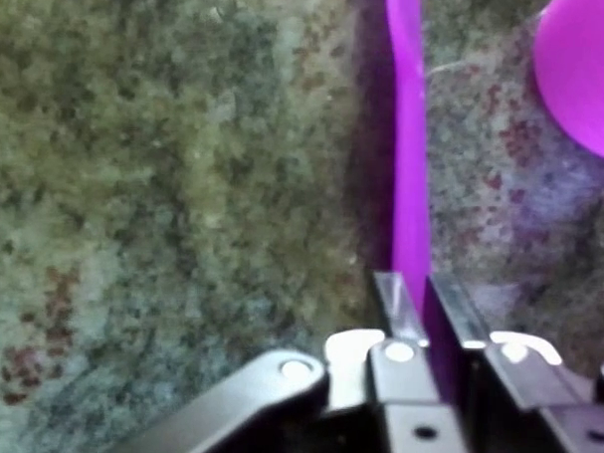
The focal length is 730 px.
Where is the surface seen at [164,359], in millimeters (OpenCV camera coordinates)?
(-34, 33, 176)

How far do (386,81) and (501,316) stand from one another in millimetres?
71

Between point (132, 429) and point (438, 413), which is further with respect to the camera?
point (132, 429)

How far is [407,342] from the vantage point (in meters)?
0.13

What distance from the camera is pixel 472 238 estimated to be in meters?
0.20

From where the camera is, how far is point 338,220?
0.19 metres

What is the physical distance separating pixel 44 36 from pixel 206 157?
5.2cm

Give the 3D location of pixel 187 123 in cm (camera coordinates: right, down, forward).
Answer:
(-3.0, -2.7, 19.0)

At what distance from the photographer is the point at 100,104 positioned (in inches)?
7.32

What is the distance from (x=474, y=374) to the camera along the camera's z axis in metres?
0.13

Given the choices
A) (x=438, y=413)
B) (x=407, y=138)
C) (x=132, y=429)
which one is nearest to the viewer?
(x=438, y=413)

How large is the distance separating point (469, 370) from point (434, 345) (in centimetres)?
1.9

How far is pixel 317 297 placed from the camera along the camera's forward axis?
187mm

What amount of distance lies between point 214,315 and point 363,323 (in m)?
0.04

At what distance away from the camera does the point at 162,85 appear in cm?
19.0

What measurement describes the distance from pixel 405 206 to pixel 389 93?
3.5cm

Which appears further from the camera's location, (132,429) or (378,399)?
(132,429)

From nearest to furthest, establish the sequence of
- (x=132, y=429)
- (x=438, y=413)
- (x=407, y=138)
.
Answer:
1. (x=438, y=413)
2. (x=132, y=429)
3. (x=407, y=138)

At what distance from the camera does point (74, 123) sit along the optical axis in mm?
183

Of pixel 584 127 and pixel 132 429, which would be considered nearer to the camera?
pixel 132 429

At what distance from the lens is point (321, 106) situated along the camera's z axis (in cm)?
19.8

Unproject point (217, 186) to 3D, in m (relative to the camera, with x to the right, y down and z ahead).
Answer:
(-0.022, -0.010, 0.188)

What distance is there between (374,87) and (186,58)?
0.05m
